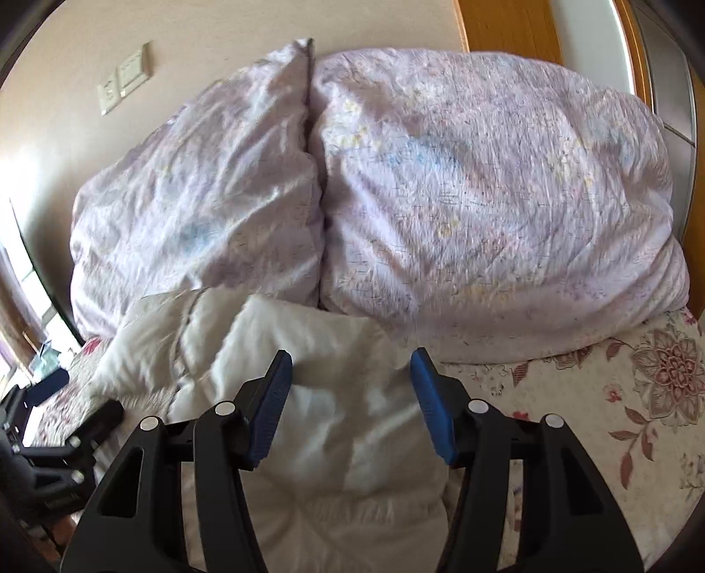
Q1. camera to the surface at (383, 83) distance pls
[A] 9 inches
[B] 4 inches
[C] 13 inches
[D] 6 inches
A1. A

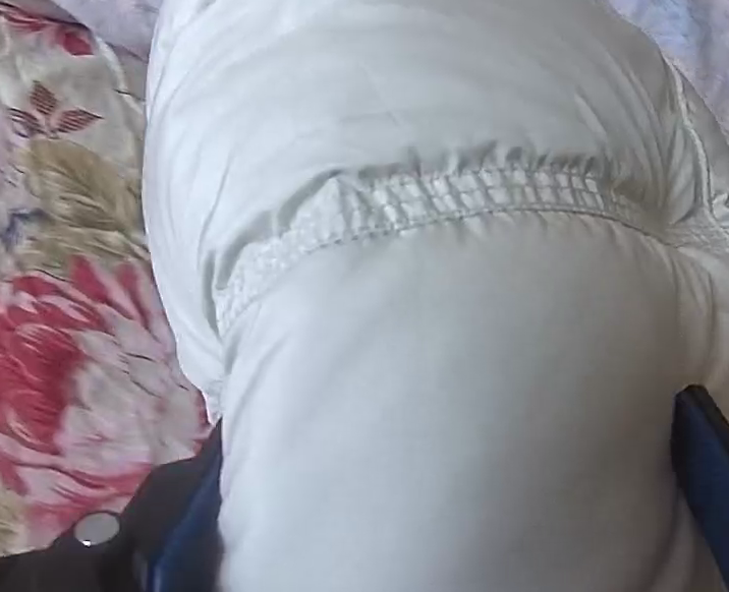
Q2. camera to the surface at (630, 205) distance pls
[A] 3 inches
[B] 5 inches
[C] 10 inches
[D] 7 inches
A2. B

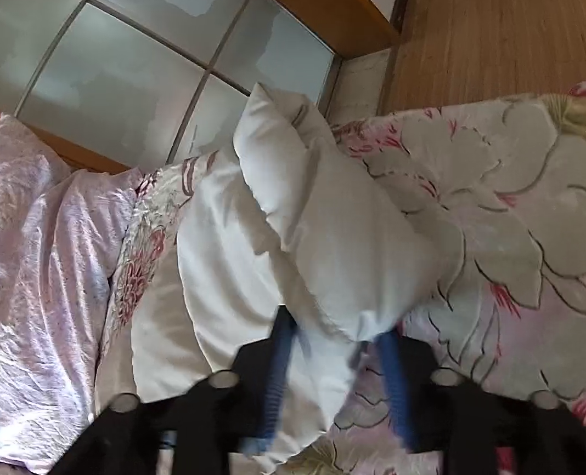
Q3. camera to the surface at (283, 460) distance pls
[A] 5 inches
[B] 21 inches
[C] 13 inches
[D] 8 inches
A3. A

